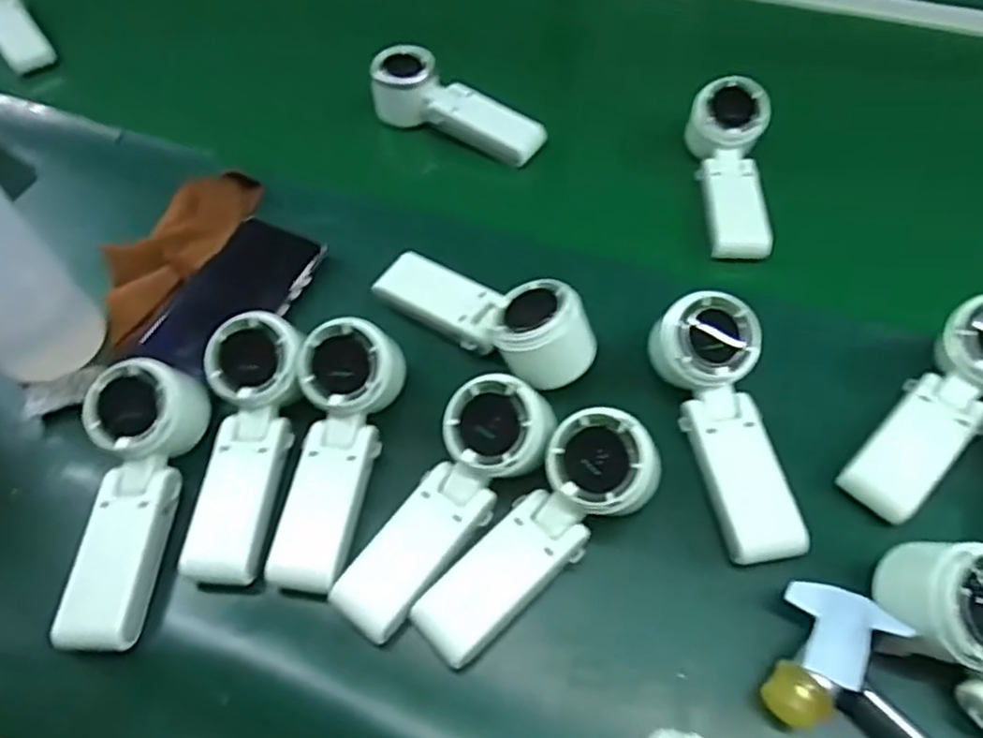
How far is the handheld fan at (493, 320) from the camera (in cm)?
46.8
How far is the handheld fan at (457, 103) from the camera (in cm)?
61.5
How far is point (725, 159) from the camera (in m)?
0.53
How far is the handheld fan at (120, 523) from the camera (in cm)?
40.4
